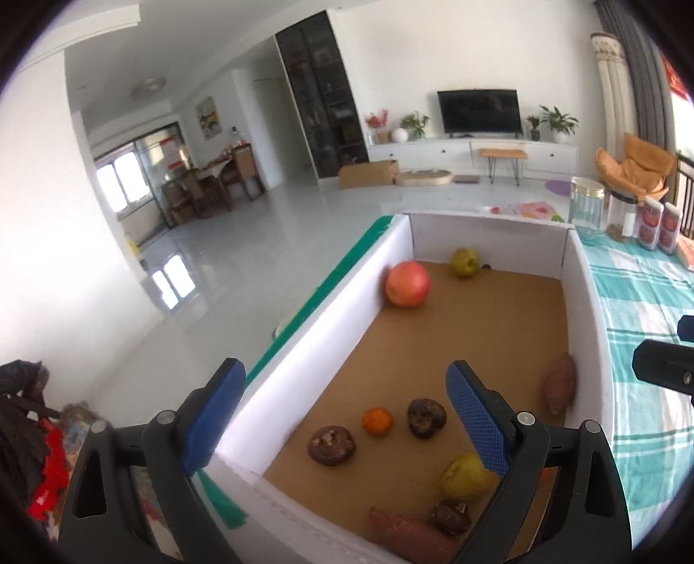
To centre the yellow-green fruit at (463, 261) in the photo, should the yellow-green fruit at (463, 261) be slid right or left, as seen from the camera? left
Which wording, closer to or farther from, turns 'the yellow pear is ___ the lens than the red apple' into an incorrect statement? farther from
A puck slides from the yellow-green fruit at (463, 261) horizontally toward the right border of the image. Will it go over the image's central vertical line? no
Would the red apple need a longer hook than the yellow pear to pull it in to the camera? yes
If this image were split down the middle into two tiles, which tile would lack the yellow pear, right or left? left
